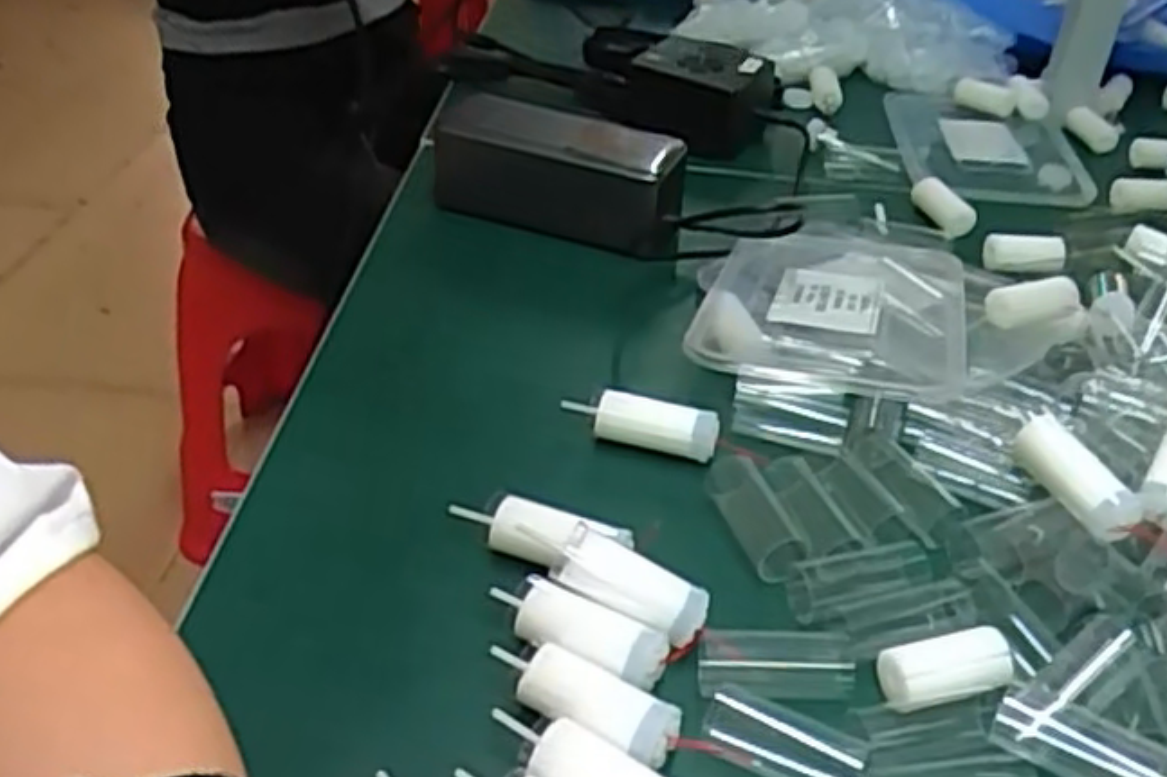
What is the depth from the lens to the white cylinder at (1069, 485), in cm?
39.1
